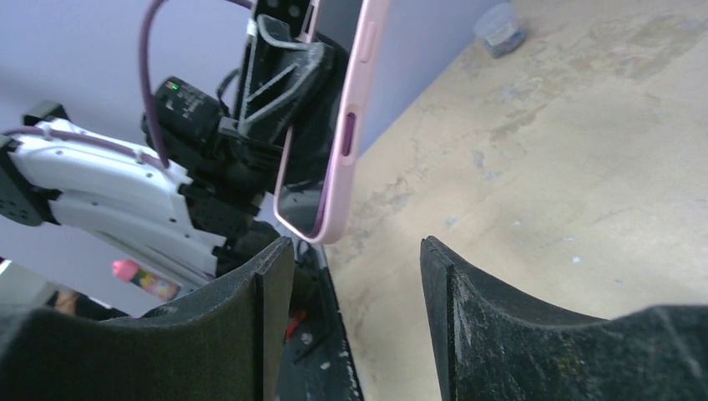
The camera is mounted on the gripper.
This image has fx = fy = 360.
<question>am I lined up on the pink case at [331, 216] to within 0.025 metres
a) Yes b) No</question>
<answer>a) Yes</answer>
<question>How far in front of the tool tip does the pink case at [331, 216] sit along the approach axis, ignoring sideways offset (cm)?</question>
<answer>1.3 centimetres</answer>
